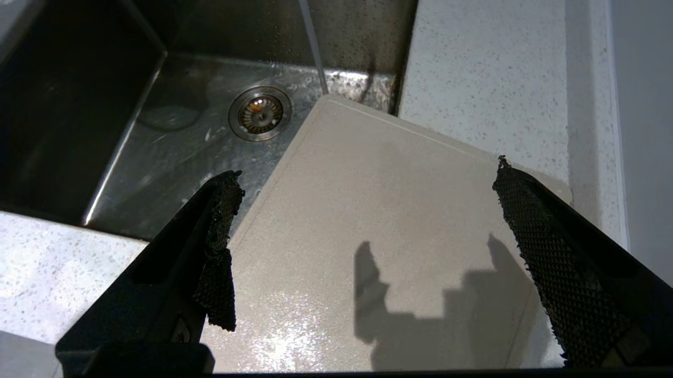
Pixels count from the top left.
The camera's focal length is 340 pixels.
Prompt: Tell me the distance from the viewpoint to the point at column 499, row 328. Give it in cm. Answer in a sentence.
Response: The point at column 499, row 328 has a depth from the camera of 25.8 centimeters.

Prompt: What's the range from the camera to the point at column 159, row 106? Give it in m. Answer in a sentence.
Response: The camera sees the point at column 159, row 106 at a depth of 0.629 meters.

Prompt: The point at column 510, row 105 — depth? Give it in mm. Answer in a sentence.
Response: The point at column 510, row 105 appears at a camera distance of 322 millimeters.

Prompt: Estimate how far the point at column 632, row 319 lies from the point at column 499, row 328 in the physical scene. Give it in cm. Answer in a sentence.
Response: Measured in 3D, the distance from the point at column 499, row 328 to the point at column 632, row 319 is 22.4 centimeters.

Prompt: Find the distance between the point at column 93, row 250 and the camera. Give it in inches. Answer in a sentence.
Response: The point at column 93, row 250 appears at a camera distance of 12.5 inches.

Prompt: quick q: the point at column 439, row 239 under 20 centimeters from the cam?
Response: No.

